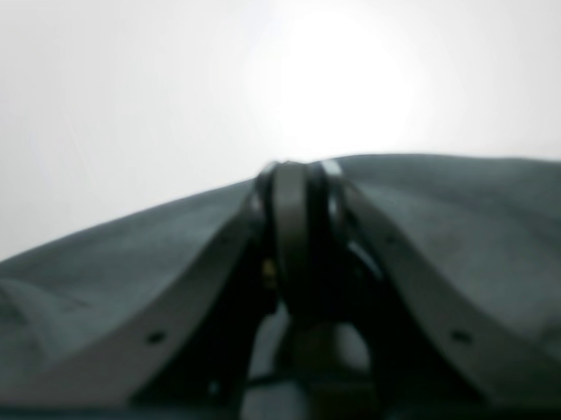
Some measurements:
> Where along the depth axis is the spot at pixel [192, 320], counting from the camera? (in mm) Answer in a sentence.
The range from the camera to the spot at pixel [192, 320] is 62 mm.
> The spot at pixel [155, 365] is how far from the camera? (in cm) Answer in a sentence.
Looking through the camera, the spot at pixel [155, 365] is about 5 cm away.
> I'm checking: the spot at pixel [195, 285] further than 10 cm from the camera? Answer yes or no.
No.
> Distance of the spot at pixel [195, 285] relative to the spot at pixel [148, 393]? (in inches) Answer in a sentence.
Measured point to point, the spot at pixel [148, 393] and the spot at pixel [195, 285] are 1 in apart.
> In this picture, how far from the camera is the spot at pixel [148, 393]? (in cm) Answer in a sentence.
The spot at pixel [148, 393] has a depth from the camera of 5 cm.
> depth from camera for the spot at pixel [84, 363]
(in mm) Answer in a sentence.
Relative to the camera, the spot at pixel [84, 363] sits at a depth of 54 mm.
